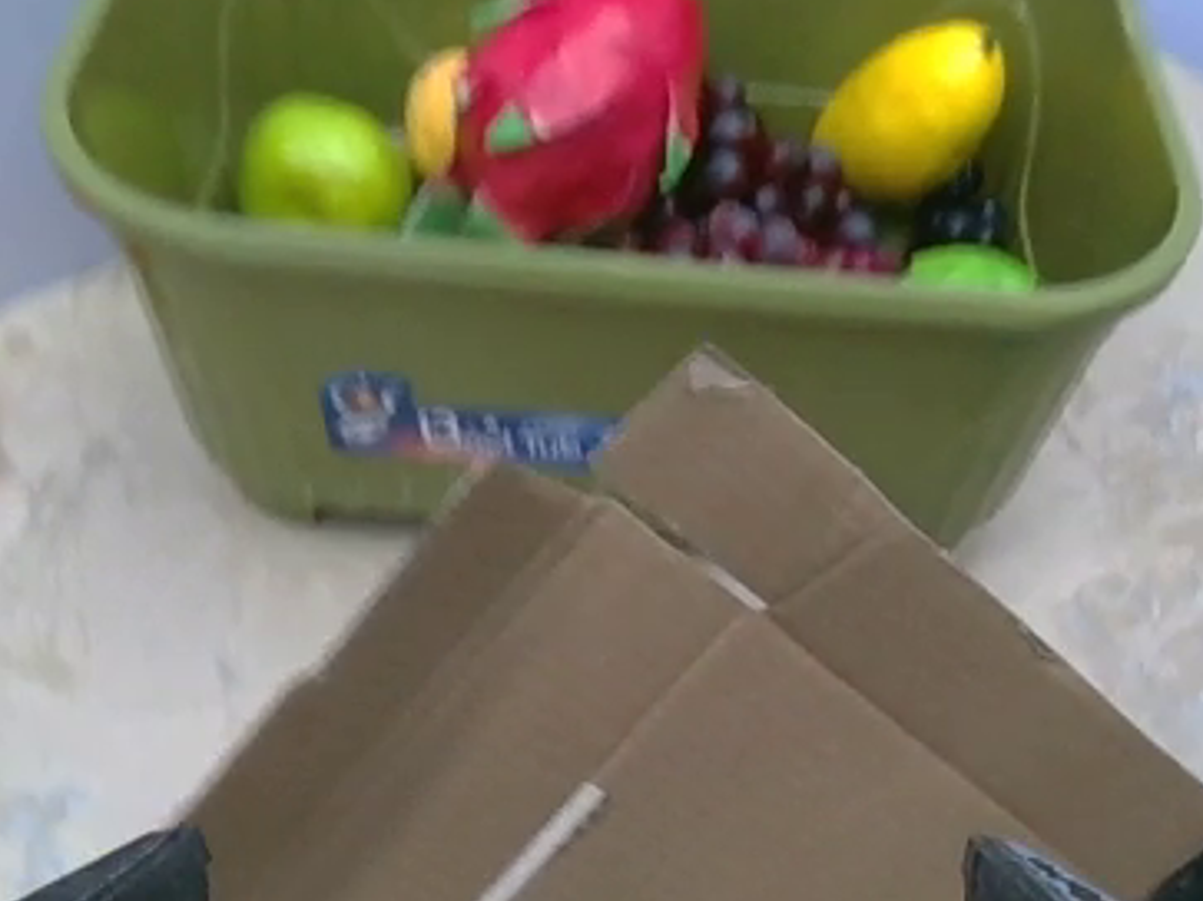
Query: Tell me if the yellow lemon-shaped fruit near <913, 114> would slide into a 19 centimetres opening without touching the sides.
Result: Yes.
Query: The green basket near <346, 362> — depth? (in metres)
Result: 0.429 metres.
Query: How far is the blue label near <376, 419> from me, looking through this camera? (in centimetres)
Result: 45.2 centimetres.
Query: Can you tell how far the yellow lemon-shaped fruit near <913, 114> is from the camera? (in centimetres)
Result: 54.4 centimetres.
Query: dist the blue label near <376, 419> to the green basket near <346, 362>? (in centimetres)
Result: 2.8 centimetres.
